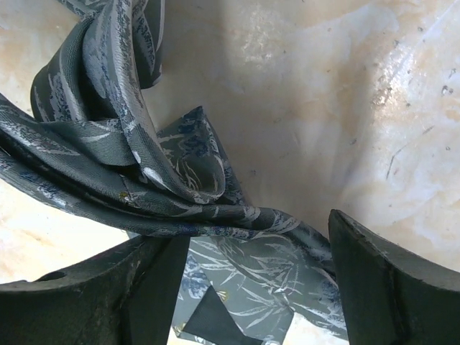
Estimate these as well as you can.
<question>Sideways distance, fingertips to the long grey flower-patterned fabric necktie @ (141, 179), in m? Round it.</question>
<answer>left: 0.03</answer>
